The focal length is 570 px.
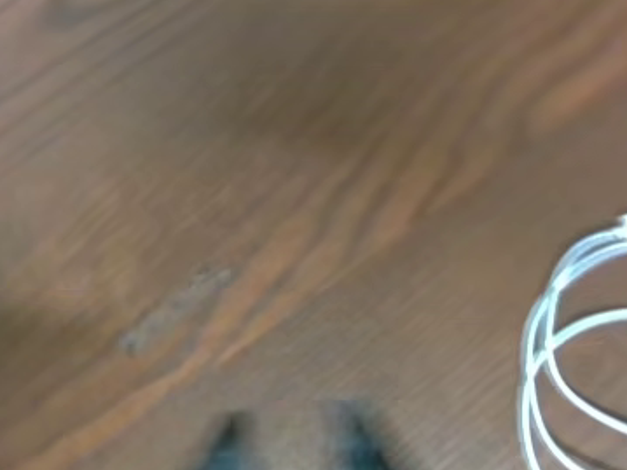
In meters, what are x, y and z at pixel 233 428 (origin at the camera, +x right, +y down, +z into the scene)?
(-0.046, 0.111, 0.318)

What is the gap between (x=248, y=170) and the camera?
0.351 meters

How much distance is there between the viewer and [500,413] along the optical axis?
0.980 feet

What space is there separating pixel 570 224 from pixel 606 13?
12.6 centimetres

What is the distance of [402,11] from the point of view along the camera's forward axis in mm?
358

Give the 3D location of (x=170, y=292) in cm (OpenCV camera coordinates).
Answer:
(-8.8, 3.5, 34.1)

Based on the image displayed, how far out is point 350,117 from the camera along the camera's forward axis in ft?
1.143

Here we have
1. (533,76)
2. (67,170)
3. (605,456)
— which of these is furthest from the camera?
(67,170)

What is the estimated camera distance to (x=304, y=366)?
320mm

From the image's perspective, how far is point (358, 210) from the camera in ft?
1.098

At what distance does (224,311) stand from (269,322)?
0.028 metres

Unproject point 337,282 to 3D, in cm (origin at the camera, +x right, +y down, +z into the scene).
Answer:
(1.4, 2.7, 32.8)

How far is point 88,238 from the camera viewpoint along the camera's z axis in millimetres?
358

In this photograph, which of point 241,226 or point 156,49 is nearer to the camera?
point 241,226

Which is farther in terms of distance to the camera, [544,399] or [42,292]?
[42,292]

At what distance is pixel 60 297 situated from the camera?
0.352 m

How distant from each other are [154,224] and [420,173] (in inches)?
6.49

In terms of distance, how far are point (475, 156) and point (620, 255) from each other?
0.093 metres

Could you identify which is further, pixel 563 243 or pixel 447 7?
pixel 447 7

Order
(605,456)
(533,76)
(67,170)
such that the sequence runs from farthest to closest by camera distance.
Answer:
1. (67,170)
2. (533,76)
3. (605,456)

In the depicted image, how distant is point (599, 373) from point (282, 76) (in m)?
0.248

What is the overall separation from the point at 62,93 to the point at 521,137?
29.7cm

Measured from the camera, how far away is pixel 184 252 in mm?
346
